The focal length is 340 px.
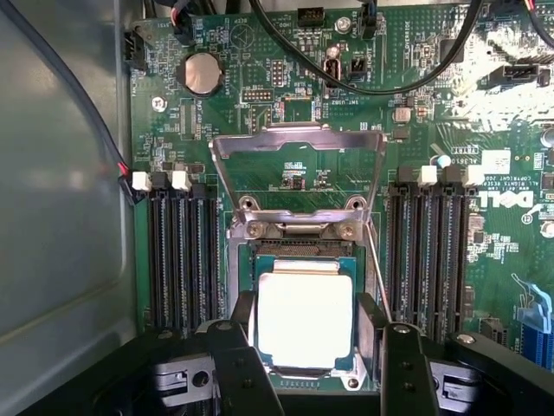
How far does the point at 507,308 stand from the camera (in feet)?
0.561

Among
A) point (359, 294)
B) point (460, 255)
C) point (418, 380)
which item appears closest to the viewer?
point (418, 380)

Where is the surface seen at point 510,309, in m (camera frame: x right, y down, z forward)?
(0.119, 0.050, 0.171)

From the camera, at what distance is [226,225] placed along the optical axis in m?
0.181

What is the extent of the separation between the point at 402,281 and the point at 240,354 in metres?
0.109

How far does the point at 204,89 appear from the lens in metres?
0.172

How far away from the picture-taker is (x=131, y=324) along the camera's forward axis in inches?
7.46

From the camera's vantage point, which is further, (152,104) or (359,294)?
(152,104)

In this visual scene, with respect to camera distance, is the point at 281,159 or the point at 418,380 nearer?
the point at 418,380

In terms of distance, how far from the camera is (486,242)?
0.555ft

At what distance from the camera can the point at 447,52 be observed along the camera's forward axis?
0.164 meters

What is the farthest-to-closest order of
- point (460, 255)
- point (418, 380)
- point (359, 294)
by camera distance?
point (460, 255)
point (359, 294)
point (418, 380)

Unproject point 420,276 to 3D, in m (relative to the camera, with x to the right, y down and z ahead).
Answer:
(0.072, 0.033, 0.171)

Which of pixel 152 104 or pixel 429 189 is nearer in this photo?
pixel 429 189

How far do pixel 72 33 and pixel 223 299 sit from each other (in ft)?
0.463

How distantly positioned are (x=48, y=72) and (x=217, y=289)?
12.3 centimetres

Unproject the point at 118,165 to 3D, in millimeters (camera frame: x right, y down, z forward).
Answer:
(-80, -23, 171)

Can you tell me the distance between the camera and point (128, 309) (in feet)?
0.613

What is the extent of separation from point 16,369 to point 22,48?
0.363 ft

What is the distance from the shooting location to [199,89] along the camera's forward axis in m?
0.172

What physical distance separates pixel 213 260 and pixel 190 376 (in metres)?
0.088

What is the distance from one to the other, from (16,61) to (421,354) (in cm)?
15.6

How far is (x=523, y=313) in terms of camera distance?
16.8cm
